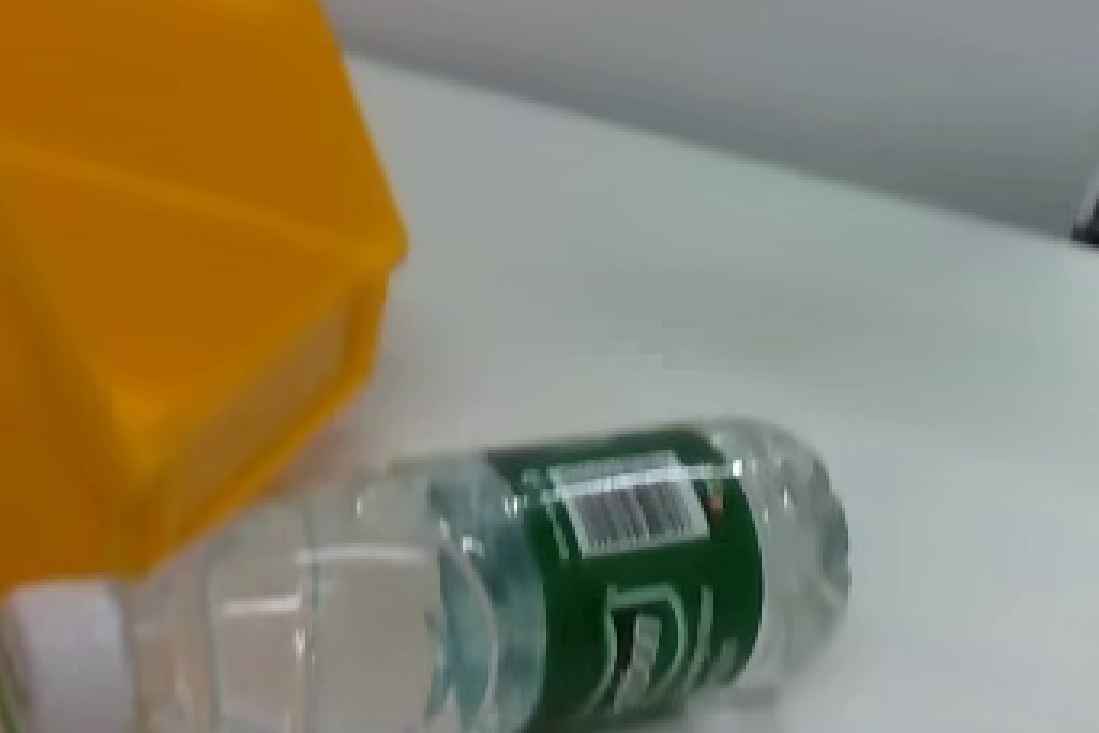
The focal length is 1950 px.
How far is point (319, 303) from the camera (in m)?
0.455
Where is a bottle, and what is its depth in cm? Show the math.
Position in the image: (419, 612)
Edges: (2, 709), (842, 518)
Size in pixels = √((842 − 2)² + (709 − 518)²) = 861 px
Actual size ≈ 17.9 cm
Distance = focal length × actual size / size in pixels = 1950 × 17.9 / 861 = 40.5 cm
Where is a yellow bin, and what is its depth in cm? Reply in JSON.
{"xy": [126, 233], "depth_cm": 50.4}
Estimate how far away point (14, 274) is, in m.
0.367
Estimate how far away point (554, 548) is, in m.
0.393
